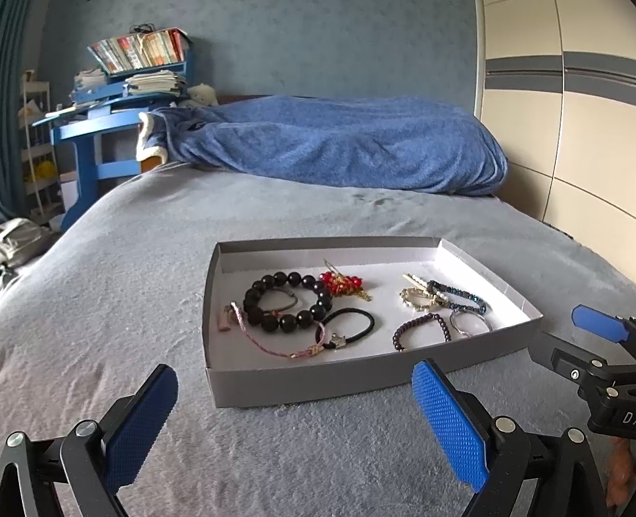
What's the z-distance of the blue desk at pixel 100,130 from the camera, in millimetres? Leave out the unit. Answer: 1083
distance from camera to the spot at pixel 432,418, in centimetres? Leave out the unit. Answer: 8.8
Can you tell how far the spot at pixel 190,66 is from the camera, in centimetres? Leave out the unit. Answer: 131.0
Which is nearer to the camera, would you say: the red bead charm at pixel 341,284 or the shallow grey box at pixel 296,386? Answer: shallow grey box
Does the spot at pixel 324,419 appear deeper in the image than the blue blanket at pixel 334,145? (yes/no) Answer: no
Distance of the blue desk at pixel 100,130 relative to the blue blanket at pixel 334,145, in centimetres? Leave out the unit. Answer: 118.2
